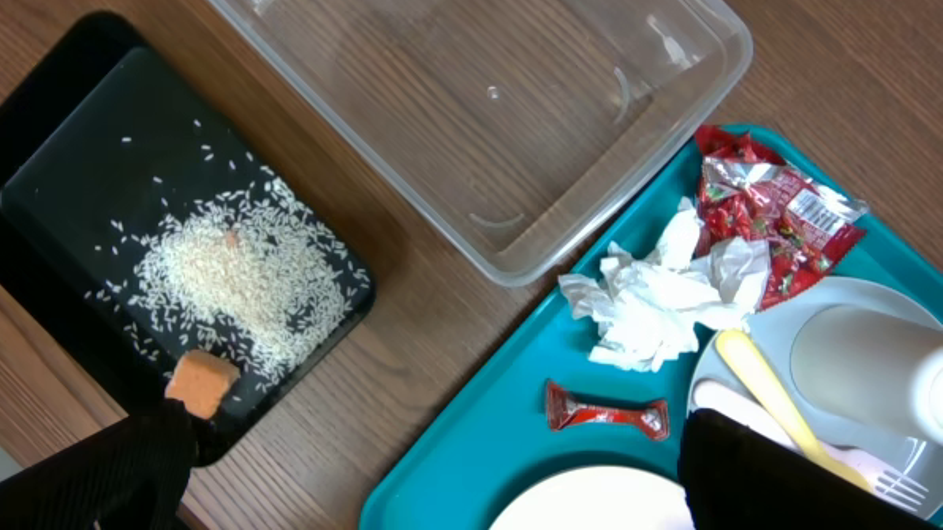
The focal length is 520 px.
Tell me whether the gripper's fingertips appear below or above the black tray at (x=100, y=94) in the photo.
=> In the photo, the gripper's fingertips are below the black tray at (x=100, y=94).
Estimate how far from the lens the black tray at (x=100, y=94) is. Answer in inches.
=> From the viewpoint of this photo, the black tray is 14.6 inches away.
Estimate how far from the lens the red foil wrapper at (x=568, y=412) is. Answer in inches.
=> From the viewpoint of this photo, the red foil wrapper at (x=568, y=412) is 13.4 inches away.
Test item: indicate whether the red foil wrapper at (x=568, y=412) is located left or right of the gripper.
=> With the gripper as reference, the red foil wrapper at (x=568, y=412) sits to the right.
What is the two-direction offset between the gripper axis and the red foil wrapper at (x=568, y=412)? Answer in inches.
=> Aligning the claw with the red foil wrapper at (x=568, y=412) in gripper coordinates takes 3.4 inches right and 6.9 inches down.
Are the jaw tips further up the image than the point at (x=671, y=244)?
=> No.
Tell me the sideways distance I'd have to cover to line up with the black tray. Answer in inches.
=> For the fingers to line up with the black tray, the hand should shift 9.6 inches left.
